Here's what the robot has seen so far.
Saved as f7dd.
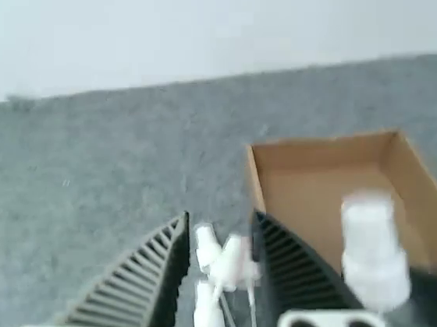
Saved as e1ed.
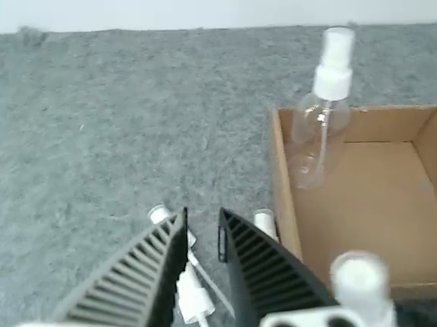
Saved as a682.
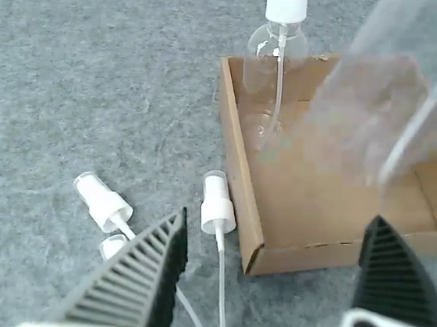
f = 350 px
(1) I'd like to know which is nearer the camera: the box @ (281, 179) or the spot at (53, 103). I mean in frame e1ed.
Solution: That would be the box @ (281, 179).
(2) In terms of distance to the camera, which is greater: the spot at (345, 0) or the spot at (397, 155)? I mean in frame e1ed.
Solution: It would be the spot at (345, 0).
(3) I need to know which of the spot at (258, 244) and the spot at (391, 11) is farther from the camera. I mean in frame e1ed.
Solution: It would be the spot at (391, 11).
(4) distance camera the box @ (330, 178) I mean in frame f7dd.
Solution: Its depth is about 40.2 centimeters.
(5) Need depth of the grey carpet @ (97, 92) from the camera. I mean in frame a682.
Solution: 34.0 centimeters or so.
